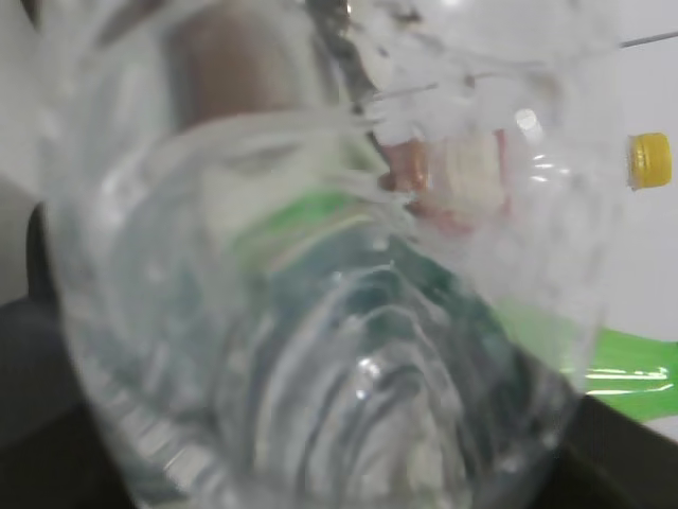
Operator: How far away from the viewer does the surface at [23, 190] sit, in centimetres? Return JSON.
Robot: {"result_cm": 18.0}
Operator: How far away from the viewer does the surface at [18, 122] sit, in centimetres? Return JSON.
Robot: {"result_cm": 18.1}
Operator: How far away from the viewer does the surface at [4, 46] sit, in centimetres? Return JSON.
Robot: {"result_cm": 17.9}
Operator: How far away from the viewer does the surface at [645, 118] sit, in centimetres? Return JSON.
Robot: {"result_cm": 32.2}
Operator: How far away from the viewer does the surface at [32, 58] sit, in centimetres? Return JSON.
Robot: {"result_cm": 19.0}
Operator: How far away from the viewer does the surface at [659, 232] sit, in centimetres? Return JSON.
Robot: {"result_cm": 31.3}
